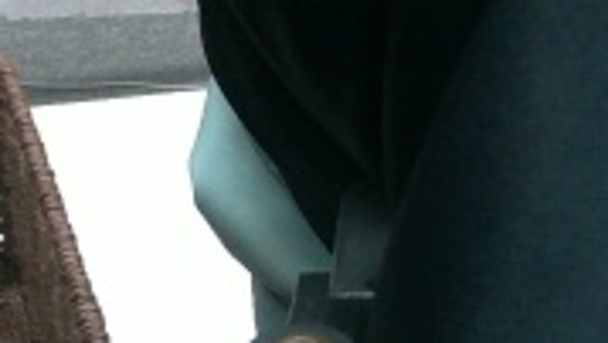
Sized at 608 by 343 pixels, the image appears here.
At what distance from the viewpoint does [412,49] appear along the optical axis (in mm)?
73

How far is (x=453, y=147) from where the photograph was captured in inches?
2.46

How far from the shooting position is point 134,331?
0.374 metres

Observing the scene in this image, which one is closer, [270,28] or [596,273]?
[596,273]

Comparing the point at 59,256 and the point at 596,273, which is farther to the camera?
the point at 59,256

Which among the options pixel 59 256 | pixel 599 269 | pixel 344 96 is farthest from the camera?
pixel 59 256

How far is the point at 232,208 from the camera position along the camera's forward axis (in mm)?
141

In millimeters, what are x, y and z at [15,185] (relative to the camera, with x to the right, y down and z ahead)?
(-114, 6, 313)

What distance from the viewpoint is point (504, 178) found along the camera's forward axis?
2.34 inches

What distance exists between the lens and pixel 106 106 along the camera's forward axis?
499 millimetres

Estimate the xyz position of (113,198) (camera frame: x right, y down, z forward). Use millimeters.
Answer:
(-106, 16, 436)

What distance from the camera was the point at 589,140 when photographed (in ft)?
0.189

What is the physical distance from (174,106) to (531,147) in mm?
462

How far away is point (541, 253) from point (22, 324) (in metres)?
0.335

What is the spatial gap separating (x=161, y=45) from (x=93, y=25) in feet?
0.491

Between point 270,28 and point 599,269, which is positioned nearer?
point 599,269

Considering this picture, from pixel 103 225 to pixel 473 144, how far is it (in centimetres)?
37.9

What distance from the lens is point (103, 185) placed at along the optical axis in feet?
1.454

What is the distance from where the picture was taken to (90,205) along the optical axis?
1.407 ft

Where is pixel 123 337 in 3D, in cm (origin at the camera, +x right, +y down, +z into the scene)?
(-8.6, 8.1, 37.1)

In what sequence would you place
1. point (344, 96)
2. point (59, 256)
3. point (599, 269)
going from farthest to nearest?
point (59, 256) > point (344, 96) > point (599, 269)

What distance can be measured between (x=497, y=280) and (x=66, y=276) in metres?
0.202
